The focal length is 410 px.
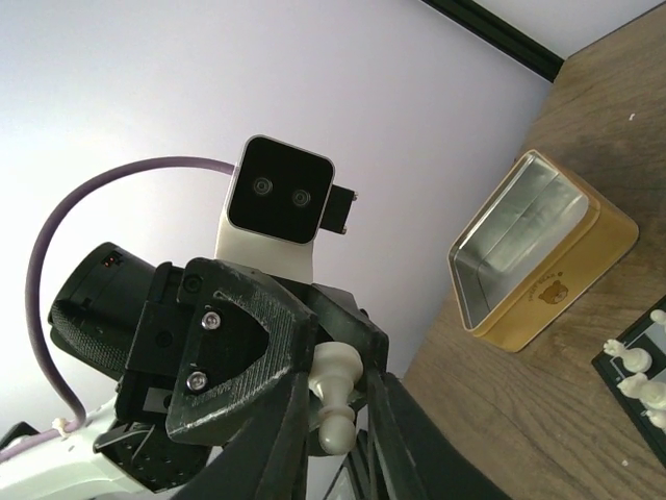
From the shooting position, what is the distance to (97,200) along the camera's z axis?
62.9 centimetres

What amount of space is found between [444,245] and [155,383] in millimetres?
621

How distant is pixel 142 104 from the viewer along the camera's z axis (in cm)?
63.8

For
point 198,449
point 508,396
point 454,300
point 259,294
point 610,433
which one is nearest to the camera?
point 259,294

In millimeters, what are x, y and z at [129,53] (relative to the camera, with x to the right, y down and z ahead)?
(-316, -307, 630)

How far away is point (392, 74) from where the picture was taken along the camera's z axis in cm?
69.1

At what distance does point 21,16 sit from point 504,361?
82.3 centimetres

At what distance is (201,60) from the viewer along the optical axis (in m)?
0.647

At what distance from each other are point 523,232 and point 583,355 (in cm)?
21.9

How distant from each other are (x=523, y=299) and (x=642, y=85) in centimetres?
28.8

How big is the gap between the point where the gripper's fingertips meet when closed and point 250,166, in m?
0.118

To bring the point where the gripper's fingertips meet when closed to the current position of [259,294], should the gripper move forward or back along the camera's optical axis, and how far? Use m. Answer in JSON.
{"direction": "forward", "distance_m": 0.030}

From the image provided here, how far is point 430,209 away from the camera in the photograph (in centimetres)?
71.2

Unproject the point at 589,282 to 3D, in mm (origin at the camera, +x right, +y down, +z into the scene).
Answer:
(246, 31, 383)

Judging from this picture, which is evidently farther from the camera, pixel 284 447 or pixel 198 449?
pixel 198 449

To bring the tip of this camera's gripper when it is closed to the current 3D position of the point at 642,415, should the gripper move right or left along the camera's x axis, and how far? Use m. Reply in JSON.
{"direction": "right", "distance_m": 0.210}

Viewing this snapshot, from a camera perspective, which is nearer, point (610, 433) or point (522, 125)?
point (610, 433)

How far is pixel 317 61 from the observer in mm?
673

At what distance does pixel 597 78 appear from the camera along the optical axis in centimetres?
54.3

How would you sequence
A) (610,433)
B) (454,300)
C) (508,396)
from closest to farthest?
(610,433), (508,396), (454,300)

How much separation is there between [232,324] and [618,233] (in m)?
0.363

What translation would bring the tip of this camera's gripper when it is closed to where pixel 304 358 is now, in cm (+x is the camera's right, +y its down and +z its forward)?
(-0.8, -0.8, 0.5)

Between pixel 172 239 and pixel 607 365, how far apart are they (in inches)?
23.02

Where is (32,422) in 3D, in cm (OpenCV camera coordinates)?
(-48.1, 27.8, 64.8)

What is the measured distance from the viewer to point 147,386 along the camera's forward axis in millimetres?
161

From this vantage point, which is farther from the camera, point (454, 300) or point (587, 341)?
point (454, 300)

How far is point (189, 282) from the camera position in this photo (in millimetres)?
161
